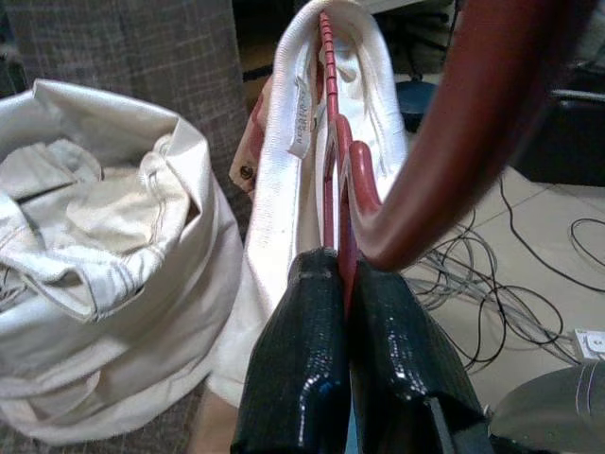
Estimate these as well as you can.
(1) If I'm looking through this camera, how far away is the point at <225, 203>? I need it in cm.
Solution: 57.5 cm
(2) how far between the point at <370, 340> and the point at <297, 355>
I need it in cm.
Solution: 1.3 cm
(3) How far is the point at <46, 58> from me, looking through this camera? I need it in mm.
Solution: 609 mm
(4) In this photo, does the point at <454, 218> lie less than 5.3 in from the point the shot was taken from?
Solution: Yes
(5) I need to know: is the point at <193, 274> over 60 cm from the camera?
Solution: No
